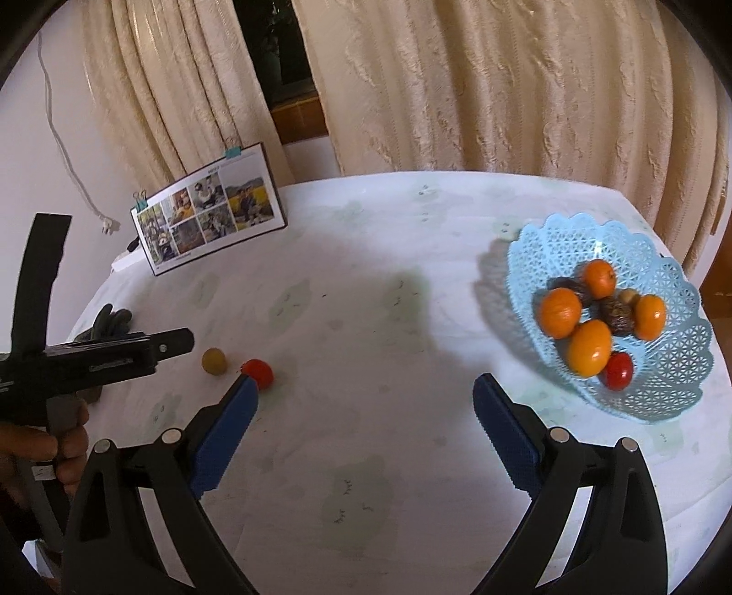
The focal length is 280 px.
Tell me how far it is between the spot at (468, 134) and the spot at (327, 408). Give it in millimeters. No need to be exact.
=> 619
Is the spot at (261, 395) or is the spot at (468, 134) the farther one from the camera?
=> spot at (468, 134)
Not the pixel distance, the real one: how far is the spot at (151, 237) from the spot at (261, 395), in millimeters? No need to be exact.
=> 404
What's the distance to the spot at (196, 98) from the camera position, in millimeters? No need to be exact.
=> 467
How do the spot at (184, 281) and the spot at (375, 64) compare, which is closer to the camera?
=> spot at (184, 281)
How far does the spot at (375, 64) sit from the spot at (184, 281), in millimeters? No need to be exact.
=> 574
